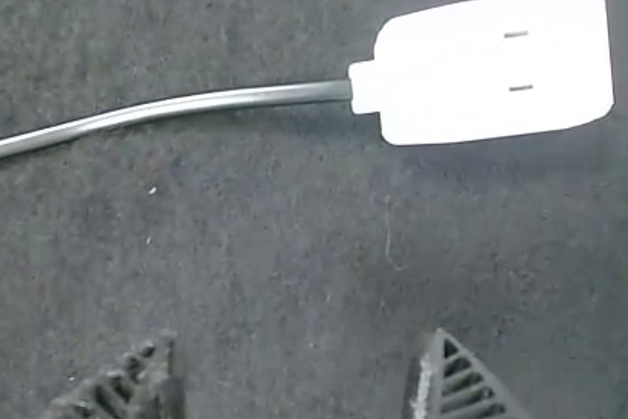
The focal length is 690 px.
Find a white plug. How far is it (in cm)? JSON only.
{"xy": [512, 64], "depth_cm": 15.6}
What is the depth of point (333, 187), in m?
0.176
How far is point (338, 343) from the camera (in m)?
0.178
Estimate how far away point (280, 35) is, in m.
0.176
